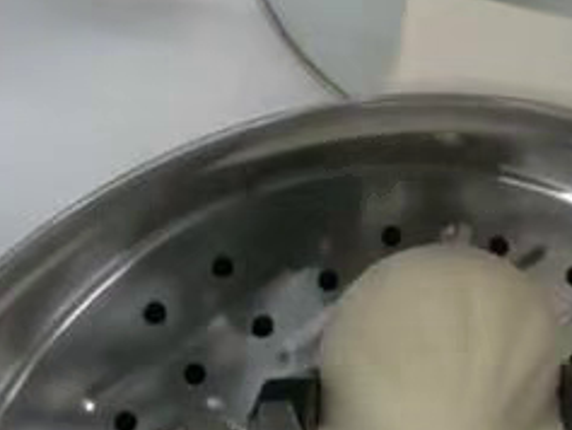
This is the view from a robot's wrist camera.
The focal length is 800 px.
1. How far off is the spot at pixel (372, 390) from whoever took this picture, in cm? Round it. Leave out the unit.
23
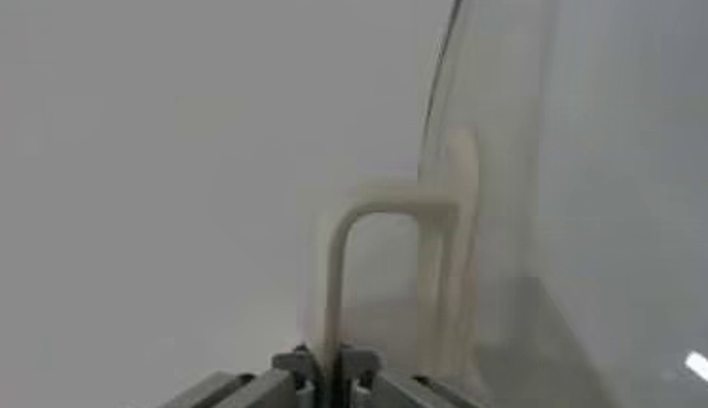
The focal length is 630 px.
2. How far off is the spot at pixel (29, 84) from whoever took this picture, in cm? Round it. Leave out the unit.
49
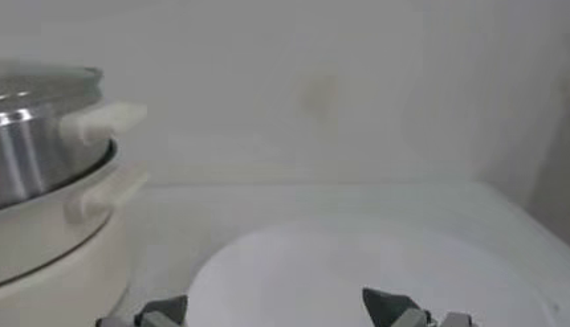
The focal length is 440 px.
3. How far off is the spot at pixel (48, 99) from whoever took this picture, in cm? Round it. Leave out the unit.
31
